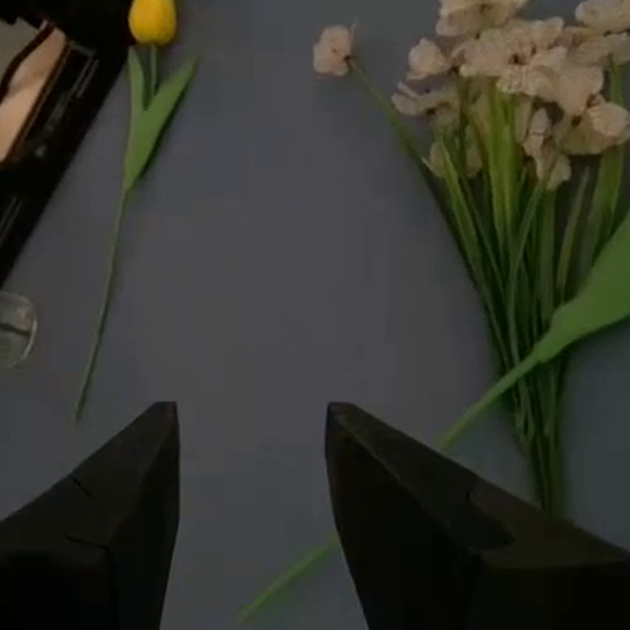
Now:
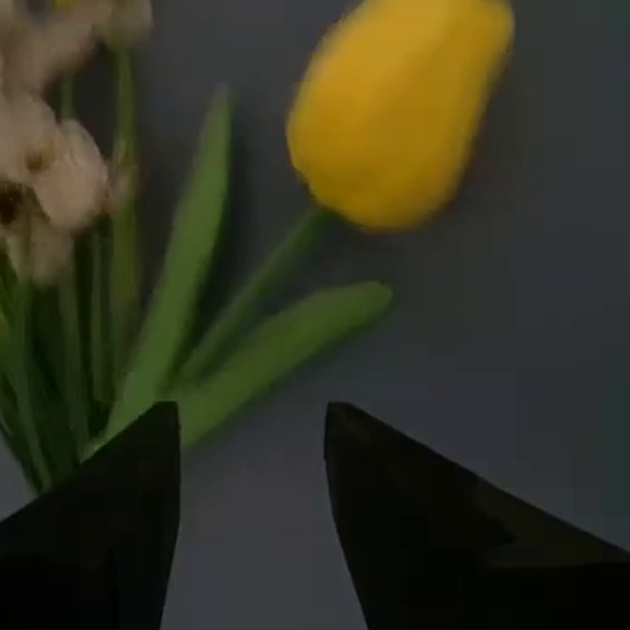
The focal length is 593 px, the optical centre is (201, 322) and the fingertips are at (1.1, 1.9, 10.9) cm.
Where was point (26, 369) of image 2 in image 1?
[520, 254]
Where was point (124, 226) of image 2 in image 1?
[612, 167]
